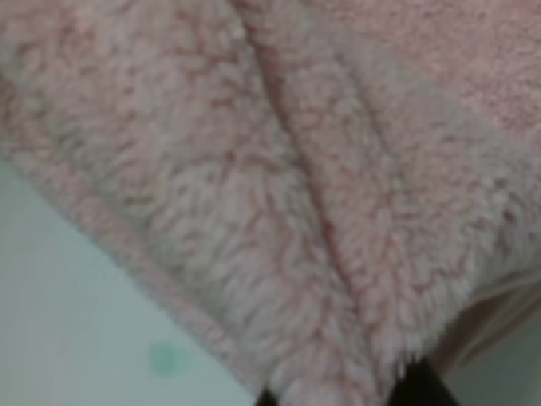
- Along the viewing direction, how far away is pixel [106, 374]?
- I'd estimate 0.206 m.
- how far pixel [210, 378] from pixel [204, 402]
- roughly 0.006 m
- what is distance of pixel [204, 402] to the camera
- Looks like 0.207 m.
- What's the distance between pixel [239, 402] and pixel [3, 203]?
- Just about 0.077 m.
- Measure how far pixel [534, 58] and pixel [106, 374] are from each other.
- approx 0.129 m
- Give me the depth of pixel [239, 402].
- The camera is 0.208 m from pixel [239, 402].
